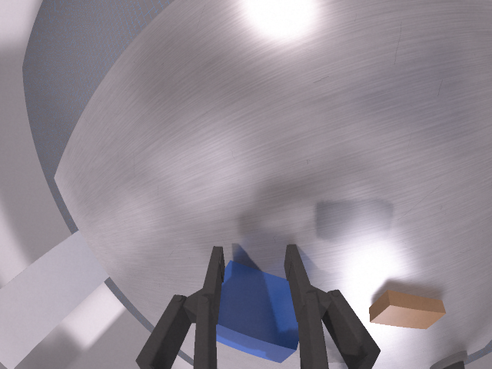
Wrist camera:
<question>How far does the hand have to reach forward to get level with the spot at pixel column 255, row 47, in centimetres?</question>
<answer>1.5 centimetres.</answer>
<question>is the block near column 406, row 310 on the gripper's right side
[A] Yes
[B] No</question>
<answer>[A] Yes</answer>
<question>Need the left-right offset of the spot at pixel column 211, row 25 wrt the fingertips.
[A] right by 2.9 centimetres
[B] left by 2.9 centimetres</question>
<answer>[B] left by 2.9 centimetres</answer>
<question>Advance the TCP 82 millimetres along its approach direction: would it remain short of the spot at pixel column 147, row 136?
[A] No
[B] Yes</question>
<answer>[A] No</answer>
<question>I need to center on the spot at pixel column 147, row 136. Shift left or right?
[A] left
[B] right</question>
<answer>[A] left</answer>
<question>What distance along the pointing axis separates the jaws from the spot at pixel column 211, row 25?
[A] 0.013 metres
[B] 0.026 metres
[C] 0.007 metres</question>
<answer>[B] 0.026 metres</answer>
